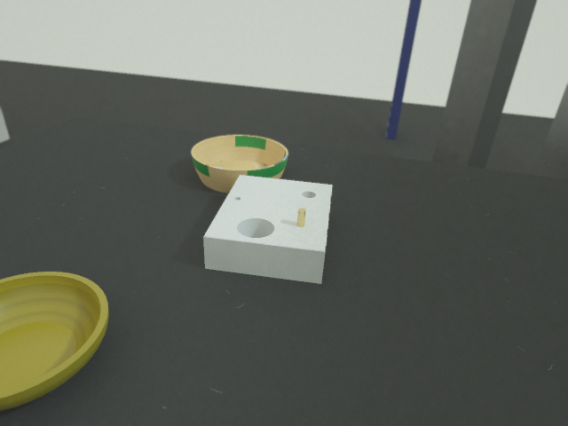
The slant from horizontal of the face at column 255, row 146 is 76 degrees.
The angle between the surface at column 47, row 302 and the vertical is 46 degrees.
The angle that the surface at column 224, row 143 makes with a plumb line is 11 degrees.
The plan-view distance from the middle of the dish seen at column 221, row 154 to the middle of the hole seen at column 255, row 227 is 14 cm.
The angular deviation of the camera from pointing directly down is 61 degrees.
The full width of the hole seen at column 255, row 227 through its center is 3 cm.
